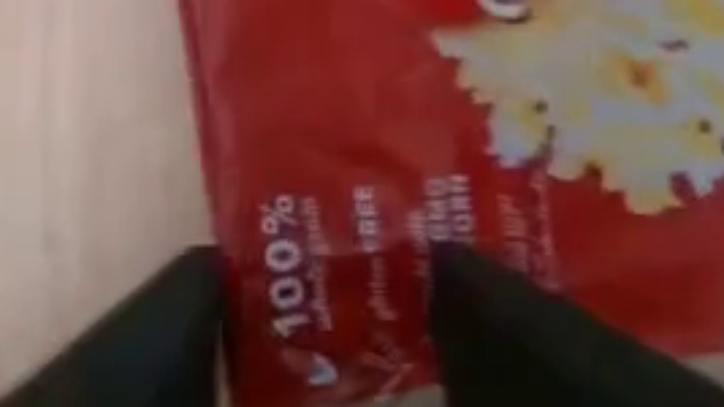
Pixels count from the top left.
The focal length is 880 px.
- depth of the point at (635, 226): 11 centimetres
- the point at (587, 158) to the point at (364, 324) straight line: 3 centimetres
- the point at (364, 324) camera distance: 10 centimetres
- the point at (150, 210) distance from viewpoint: 11 centimetres
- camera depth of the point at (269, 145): 10 centimetres
